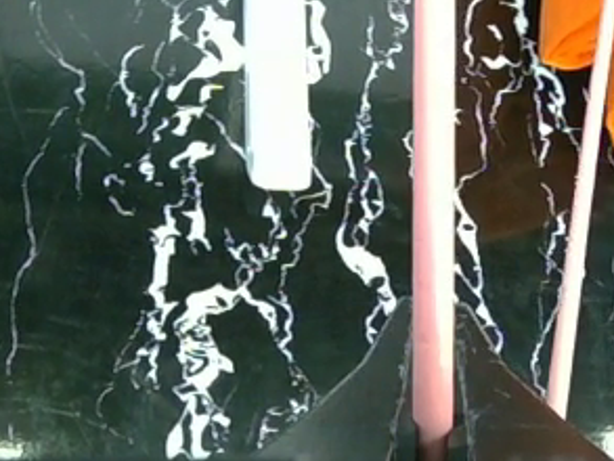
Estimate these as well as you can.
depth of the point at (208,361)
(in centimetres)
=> 41.1
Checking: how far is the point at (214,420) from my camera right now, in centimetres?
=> 40.4
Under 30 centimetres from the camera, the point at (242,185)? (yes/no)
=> no
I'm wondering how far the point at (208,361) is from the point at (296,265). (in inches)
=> 2.5
